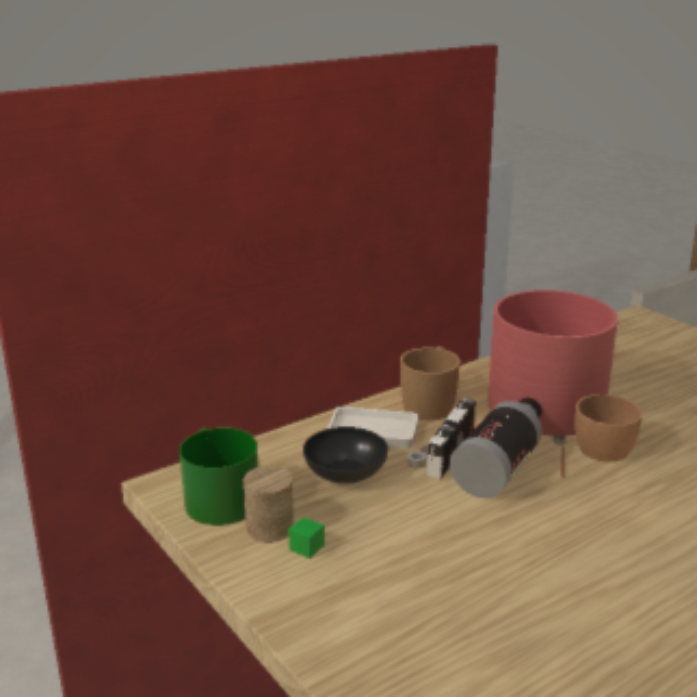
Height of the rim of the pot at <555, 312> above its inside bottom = 11.7 centimeters
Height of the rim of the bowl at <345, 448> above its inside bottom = 2.9 centimeters
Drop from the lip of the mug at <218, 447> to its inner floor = 6.0 centimeters
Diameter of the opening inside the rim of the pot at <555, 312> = 13.5 centimeters
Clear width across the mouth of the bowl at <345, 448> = 8.7 centimeters
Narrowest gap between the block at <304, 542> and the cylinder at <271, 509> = 1.3 centimeters
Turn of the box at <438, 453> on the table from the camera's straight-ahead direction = 26 degrees
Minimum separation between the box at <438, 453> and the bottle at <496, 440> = 1.3 centimeters
